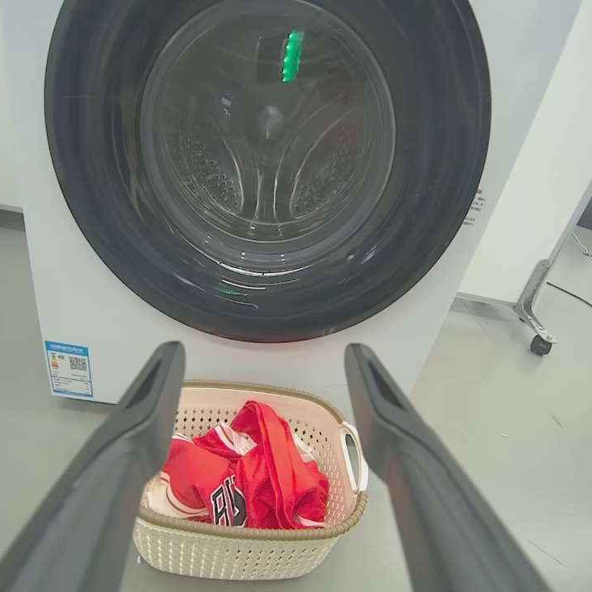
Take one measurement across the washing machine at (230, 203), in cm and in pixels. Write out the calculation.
Real size ≈ 61.0 cm
Edge pixels: (23, 203), (494, 203)
Apparent size = 494 − 23 = 471 px
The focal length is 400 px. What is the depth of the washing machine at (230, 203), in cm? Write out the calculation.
Depth = focal length × real size ÷ apparent size = 400 × 61.0 ÷ 471 = 51.8 cm
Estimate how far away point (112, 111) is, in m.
0.461
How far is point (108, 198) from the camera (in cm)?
50.2
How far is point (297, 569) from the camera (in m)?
0.447
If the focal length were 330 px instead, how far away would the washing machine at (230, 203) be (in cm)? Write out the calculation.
Depth = focal length × real size ÷ apparent size = 330 × 61.0 ÷ 471 = 42.7 cm
